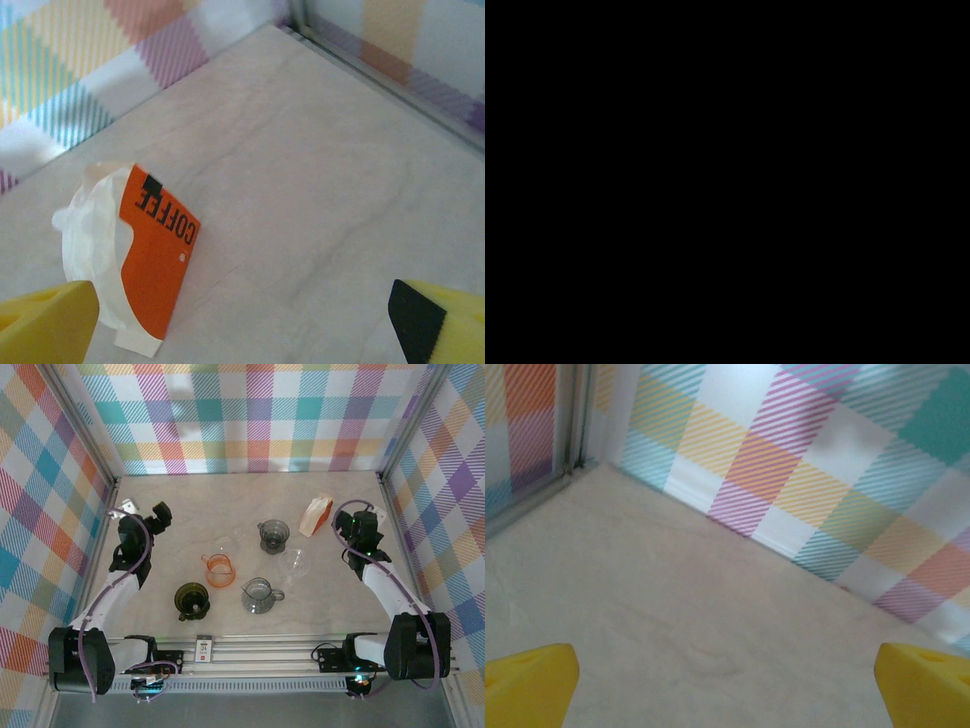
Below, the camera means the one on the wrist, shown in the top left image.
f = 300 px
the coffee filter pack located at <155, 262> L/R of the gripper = left
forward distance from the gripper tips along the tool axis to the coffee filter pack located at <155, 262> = 4.9 in
